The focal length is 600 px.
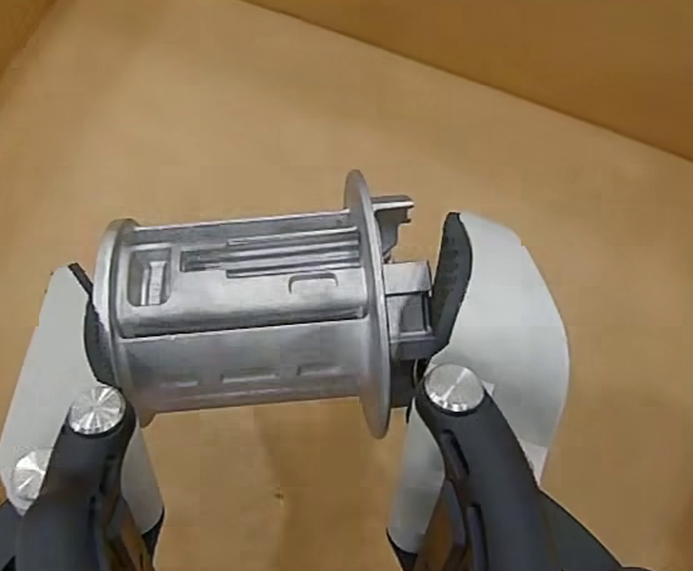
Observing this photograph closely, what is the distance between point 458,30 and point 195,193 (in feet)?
0.356

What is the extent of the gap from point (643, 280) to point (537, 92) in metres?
0.071

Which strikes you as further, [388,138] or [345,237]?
[388,138]

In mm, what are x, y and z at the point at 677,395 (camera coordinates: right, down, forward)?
(94, 32, 176)

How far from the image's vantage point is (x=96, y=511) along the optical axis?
0.076m

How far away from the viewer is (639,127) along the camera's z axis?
19.2 cm

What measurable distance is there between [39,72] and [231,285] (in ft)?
0.624

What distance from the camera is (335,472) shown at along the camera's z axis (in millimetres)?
187

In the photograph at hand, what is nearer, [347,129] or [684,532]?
[684,532]

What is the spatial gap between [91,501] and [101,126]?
18.8 cm

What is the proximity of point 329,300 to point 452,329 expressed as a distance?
21 millimetres

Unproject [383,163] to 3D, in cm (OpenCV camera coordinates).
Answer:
(1.0, -4.2, 20.8)

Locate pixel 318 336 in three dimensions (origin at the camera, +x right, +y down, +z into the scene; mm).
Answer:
(-6, 9, 104)

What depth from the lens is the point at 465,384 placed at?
0.307 feet

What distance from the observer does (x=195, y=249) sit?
0.111m

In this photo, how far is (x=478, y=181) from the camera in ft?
0.661

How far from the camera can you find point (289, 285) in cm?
10.6

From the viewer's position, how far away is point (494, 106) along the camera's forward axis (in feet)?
0.681

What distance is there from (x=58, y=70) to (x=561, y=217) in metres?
0.204

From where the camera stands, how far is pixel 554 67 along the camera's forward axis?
189 millimetres

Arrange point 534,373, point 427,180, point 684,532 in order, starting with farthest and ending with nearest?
point 427,180 → point 684,532 → point 534,373

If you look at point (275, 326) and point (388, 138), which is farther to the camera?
point (388, 138)

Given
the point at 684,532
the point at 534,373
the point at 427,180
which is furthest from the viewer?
the point at 427,180
